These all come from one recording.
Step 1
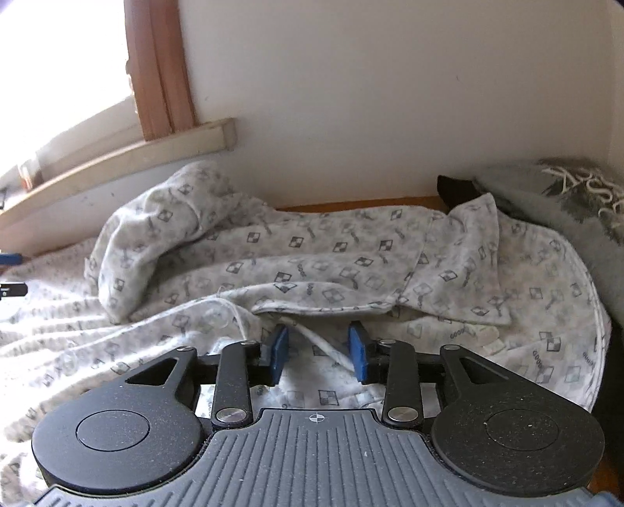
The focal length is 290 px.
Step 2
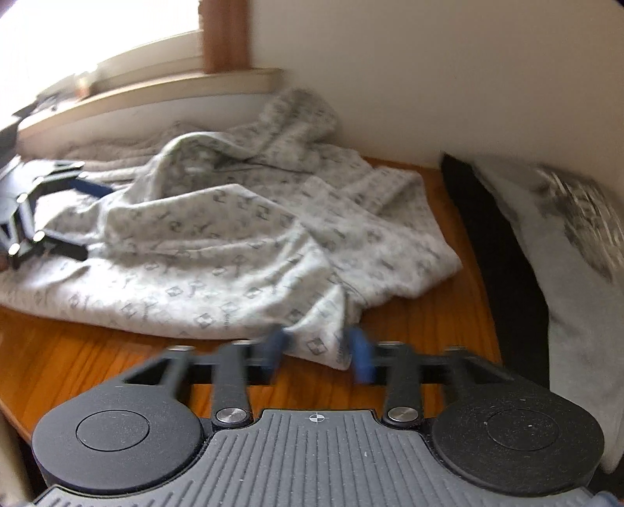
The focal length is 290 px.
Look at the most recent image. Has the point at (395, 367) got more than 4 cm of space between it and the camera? Yes.
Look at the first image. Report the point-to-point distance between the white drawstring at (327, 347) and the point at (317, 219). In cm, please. 12.8
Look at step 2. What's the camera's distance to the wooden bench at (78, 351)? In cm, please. 14.0
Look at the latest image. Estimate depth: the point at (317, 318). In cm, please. 12.9
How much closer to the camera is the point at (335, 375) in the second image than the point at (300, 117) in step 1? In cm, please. 13.9
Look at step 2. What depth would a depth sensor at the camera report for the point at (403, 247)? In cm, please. 18.9
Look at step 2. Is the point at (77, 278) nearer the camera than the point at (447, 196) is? Yes.
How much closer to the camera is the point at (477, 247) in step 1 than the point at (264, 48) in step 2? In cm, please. 11.5
